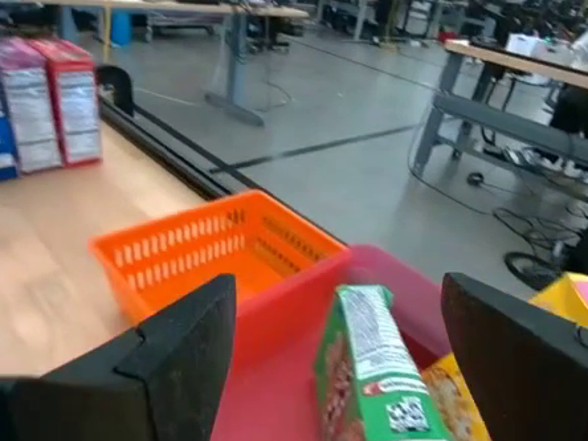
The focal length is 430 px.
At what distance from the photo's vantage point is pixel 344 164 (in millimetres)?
2737

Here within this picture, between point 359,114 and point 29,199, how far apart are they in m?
3.463

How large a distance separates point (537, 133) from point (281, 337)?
244.2 cm

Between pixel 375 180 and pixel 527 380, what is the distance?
260.2 centimetres

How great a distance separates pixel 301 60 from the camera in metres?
5.004

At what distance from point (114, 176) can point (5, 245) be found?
14.6 cm

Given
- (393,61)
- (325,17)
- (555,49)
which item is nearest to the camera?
(555,49)

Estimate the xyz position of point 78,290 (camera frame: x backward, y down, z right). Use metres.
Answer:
(-0.323, 0.053, -0.163)

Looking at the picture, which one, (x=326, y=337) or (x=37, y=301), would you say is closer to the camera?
(x=326, y=337)

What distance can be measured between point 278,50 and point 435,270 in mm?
4151

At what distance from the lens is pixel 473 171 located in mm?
2999

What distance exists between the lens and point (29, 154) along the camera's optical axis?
0.436 metres

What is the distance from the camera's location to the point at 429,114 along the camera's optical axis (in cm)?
261.2

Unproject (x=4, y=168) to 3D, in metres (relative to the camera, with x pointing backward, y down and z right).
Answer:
(-0.424, -0.052, -0.289)

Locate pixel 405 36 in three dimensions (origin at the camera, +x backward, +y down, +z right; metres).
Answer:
(-6.010, -2.609, 1.586)

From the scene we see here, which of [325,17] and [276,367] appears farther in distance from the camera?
[325,17]

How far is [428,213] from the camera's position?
92.97 inches

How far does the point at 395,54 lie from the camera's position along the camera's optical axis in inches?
231.66

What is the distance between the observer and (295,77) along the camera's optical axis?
4.381m

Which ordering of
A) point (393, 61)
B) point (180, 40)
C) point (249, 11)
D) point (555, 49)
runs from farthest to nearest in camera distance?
point (393, 61), point (180, 40), point (249, 11), point (555, 49)

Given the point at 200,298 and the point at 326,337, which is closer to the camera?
the point at 200,298

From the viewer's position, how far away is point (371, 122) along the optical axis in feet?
11.618

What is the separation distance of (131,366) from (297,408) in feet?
0.754
